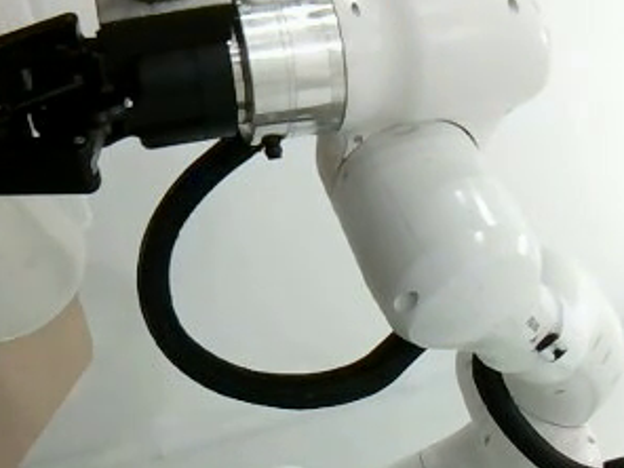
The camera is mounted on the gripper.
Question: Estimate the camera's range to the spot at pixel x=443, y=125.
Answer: 0.399 m

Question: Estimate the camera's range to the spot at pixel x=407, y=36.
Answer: 0.368 m

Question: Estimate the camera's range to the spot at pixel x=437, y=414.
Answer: 1.884 m

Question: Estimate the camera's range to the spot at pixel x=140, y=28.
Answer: 0.341 m

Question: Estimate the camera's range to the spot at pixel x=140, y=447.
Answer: 1.860 m

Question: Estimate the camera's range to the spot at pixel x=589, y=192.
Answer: 1.620 m

